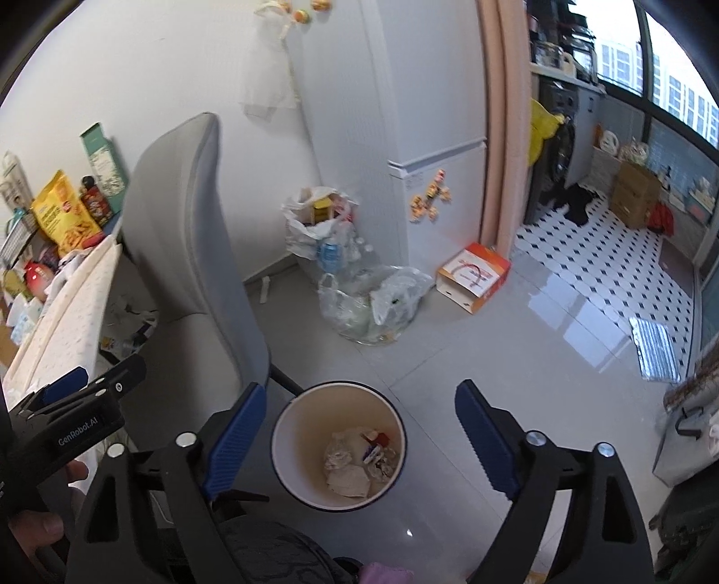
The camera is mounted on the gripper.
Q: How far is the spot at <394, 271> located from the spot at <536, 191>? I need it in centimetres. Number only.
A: 98.1
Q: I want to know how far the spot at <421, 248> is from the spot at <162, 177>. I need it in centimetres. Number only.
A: 82.8
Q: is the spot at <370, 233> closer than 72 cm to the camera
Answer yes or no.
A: no
